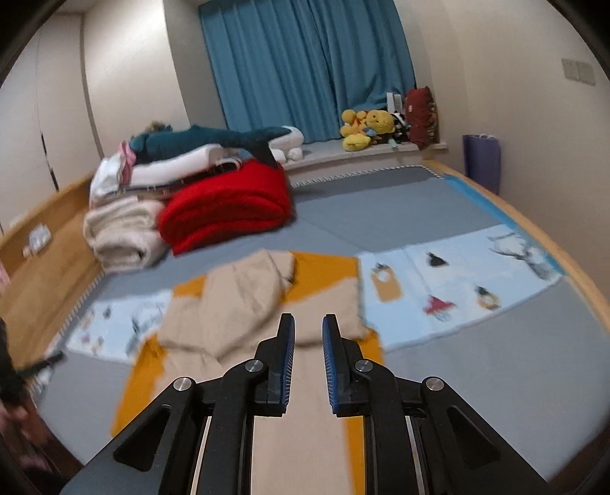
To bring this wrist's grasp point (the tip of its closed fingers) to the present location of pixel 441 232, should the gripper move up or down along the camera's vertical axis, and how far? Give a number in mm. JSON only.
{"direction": "up", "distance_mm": 120}

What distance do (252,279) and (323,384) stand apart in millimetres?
353

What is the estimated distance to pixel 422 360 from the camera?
1.206 feet

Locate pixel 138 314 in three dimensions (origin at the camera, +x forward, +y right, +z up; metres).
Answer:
(0.670, -0.603, -0.205)

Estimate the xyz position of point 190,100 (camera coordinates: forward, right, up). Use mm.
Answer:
(1089, -720, 981)

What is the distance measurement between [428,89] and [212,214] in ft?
4.260

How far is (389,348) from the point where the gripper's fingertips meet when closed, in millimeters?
354

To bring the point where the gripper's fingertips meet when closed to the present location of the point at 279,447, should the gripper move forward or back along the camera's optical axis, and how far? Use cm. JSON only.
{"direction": "forward", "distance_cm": 15.5}

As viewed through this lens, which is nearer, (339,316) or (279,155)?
(339,316)

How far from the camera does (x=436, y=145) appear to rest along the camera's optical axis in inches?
44.86

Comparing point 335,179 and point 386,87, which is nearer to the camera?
point 335,179

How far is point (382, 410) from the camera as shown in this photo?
0.183 feet

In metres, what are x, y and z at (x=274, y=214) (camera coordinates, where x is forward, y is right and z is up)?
(0.884, -0.119, 0.165)

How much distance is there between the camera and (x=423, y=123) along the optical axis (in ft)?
3.493

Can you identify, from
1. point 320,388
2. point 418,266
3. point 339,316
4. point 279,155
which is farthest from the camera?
point 279,155

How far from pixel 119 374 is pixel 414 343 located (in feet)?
2.535

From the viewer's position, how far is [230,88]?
1.486 m

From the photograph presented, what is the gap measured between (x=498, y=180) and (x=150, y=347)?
1696 mm

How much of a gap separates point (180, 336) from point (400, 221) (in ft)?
2.570

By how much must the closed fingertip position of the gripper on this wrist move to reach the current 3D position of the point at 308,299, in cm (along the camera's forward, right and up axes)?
(42.6, 0.6, -6.3)

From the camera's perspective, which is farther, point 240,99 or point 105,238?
point 240,99

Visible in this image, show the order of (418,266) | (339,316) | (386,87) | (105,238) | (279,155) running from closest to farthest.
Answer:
(339,316)
(418,266)
(105,238)
(279,155)
(386,87)

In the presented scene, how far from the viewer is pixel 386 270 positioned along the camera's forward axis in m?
0.596

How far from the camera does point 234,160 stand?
0.904 meters

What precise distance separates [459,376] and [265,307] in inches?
17.32

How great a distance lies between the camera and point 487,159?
88.0 cm

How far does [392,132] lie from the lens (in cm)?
122.4
